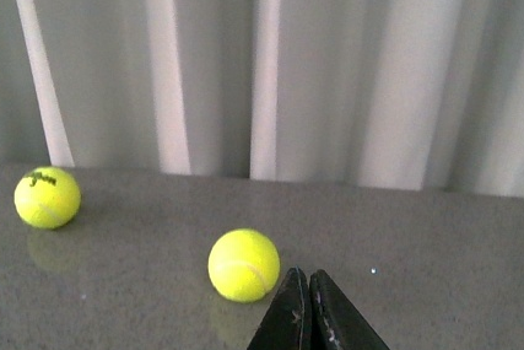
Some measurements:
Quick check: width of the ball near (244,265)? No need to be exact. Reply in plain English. Maybe 0.07 m.
